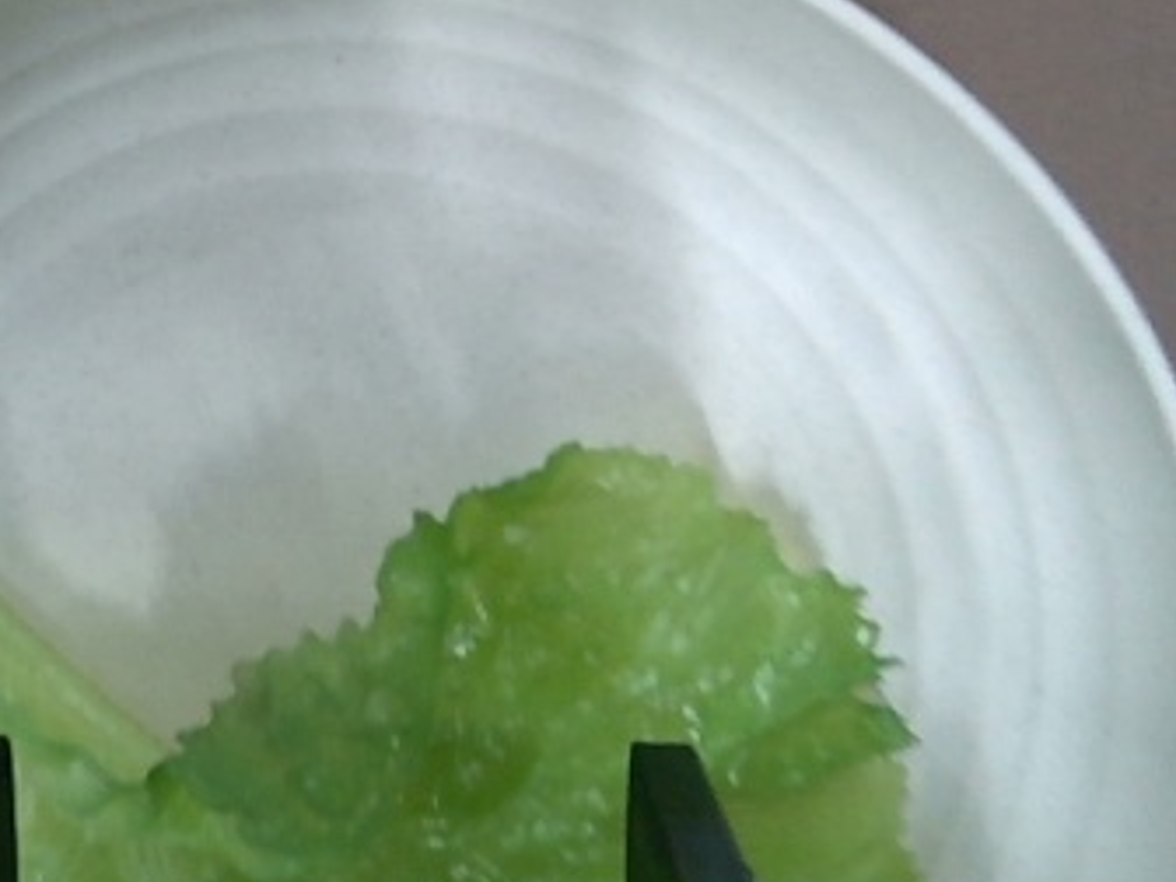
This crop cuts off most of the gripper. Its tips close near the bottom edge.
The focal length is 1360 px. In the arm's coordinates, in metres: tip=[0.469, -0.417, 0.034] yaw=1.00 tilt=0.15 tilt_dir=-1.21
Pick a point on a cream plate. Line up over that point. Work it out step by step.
Cream plate: at (208, 208)
Where the gripper would land: (329, 800)
Gap right in the picture ≈ -0.017 m
Gap up in the picture ≈ 0.073 m
Picture right, in the arm's axes = (cos(yaw), sin(yaw)) = (cos(1.00), sin(1.00)) = (0.540, 0.841)
Picture up, in the arm's axes = (-sin(yaw), cos(yaw)) = (-0.841, 0.540)
Move = gap right × picture right + gap up × picture up = -0.017 × (0.540, 0.841) + 0.073 × (-0.841, 0.540) = (-0.071, 0.025) m
Goal = tip + move = (0.469, -0.417) + (-0.071, 0.025) = (0.398, -0.392) m
Length of the move = √((-0.071)² + 0.025²) = 0.075 m
Lined up to begin with (within 0.02 m)? 0.075 ≥ 0.02, so no
